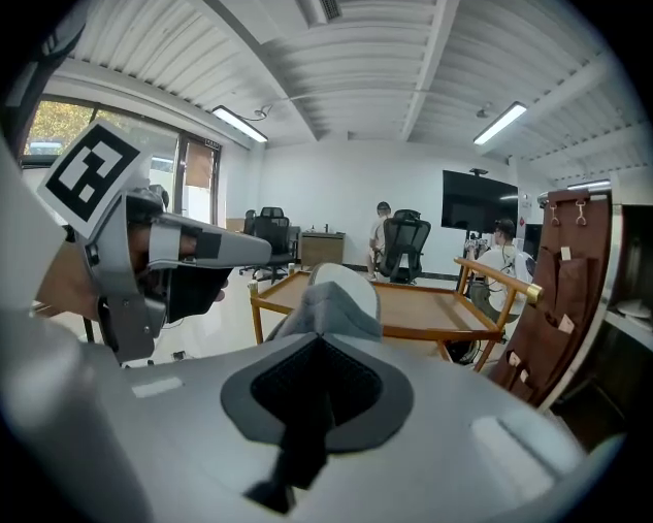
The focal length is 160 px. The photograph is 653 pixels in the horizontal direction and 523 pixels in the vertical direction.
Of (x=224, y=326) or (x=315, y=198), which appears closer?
(x=224, y=326)

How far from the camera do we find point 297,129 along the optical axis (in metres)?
2.488

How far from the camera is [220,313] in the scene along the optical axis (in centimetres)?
135.5

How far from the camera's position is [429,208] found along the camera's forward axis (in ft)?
8.351

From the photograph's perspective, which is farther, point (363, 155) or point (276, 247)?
point (363, 155)

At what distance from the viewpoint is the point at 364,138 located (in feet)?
8.436

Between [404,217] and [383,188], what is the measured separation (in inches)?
60.69

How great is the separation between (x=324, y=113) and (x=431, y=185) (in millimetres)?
2346

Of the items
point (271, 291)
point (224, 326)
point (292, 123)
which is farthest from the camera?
point (292, 123)

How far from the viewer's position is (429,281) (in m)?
2.647

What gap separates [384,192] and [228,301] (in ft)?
10.071

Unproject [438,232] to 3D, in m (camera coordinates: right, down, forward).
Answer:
(2.165, -0.547, 2.586)

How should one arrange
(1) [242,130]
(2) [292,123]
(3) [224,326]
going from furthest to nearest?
(2) [292,123]
(1) [242,130]
(3) [224,326]

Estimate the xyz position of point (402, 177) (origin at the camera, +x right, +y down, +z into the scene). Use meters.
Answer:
(1.457, -1.581, 2.561)

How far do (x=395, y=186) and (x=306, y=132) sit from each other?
1.980 meters

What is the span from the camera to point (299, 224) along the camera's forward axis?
125.00 inches

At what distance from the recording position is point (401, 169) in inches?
99.69

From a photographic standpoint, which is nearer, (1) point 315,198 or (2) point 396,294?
(2) point 396,294

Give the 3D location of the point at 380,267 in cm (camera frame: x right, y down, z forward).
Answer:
(62.0, 7.3, 173.8)

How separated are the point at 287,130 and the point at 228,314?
3.380m

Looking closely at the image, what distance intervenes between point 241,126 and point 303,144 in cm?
143.6

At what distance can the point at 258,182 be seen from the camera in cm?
312.9

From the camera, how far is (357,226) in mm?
2943
